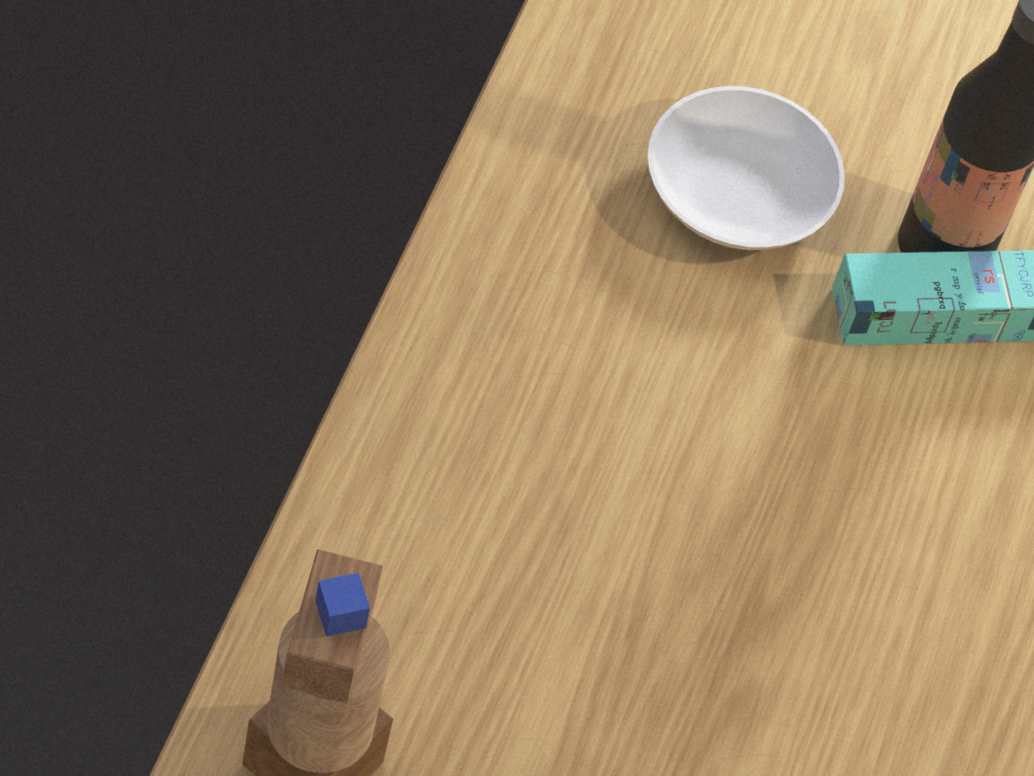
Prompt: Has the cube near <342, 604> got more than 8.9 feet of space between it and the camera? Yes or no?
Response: no

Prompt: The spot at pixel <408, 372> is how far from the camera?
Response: 6.4 feet

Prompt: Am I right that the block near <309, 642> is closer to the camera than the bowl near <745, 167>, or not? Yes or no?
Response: yes

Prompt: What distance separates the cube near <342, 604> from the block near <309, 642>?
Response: 0.1 feet

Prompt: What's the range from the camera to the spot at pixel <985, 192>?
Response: 6.4 feet

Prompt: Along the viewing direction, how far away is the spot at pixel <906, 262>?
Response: 6.5 feet

